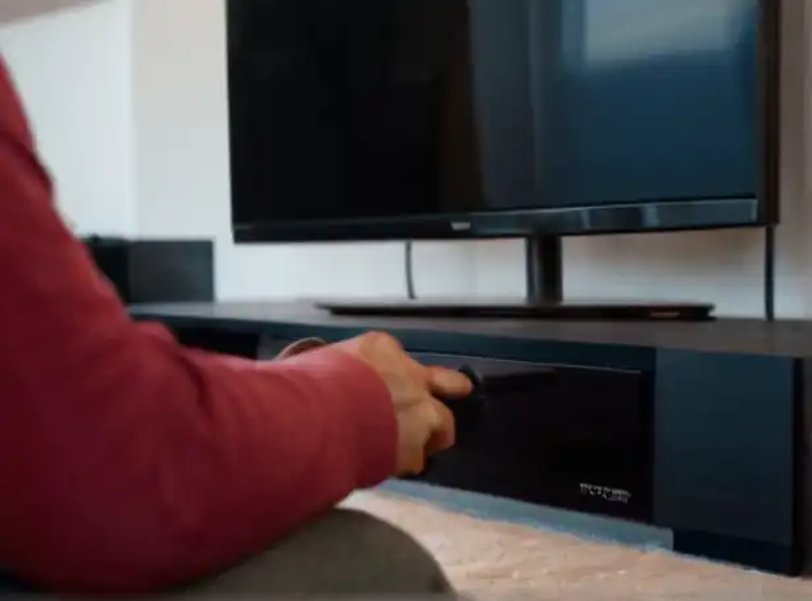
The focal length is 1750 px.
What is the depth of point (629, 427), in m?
1.992
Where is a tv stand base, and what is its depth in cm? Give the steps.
Pixel: (526, 311)
Opposite edges: (317, 303), (712, 311)
Size in pixels = √((712 - 317)² + (311 - 303)²) = 395 px
Physical size ≈ 52.0 cm
Distance from the camera = focal length · physical size / size in pixels = 1750 · 52.0 / 395 = 230.4 cm
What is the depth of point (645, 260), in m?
2.522
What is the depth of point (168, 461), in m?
1.054
